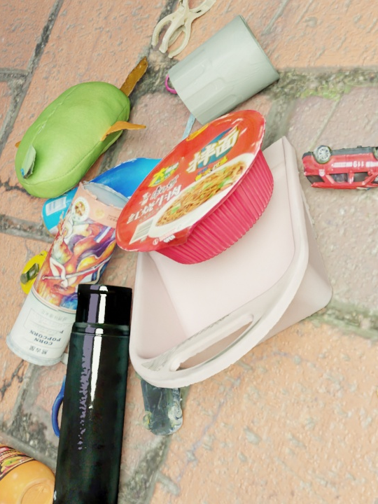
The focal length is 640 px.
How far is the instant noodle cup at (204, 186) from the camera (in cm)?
65.0
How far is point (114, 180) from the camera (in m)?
0.76
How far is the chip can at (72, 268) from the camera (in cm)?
74.9
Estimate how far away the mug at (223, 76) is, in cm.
75.2
